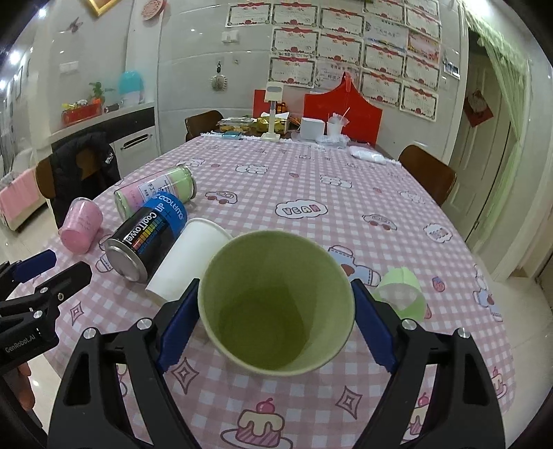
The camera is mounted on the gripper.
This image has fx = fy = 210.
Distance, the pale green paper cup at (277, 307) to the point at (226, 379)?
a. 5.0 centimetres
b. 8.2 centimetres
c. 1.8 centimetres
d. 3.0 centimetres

b

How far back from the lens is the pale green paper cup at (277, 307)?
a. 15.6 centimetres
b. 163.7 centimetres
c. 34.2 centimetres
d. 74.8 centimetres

a

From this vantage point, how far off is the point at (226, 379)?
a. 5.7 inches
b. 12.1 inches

a

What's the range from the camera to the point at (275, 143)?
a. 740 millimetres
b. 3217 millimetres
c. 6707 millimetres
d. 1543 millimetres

a

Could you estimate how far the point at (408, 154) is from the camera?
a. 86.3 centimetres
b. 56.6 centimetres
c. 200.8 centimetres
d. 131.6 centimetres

a

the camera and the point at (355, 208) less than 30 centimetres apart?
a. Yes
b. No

b

